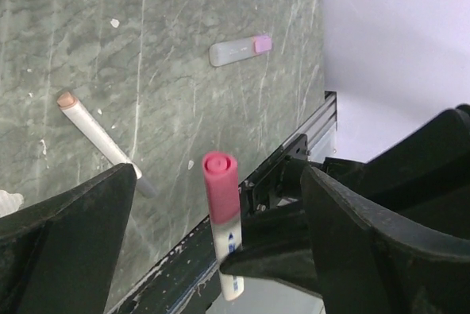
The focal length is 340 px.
- Is the purple-pink cap at pixel <262, 44> positioned less than 40 centimeters from the arm's fingertips?
- yes
- Could you tell me how far to the left or right the pink cap at pixel <220, 184> is from the fingers in centimeters?
- Approximately 0.3 centimeters right.
- Tell the distance of the fingers tips to the white pen at pixel <93, 133>. Answer in centimeters.
- Close to 13.7 centimeters.
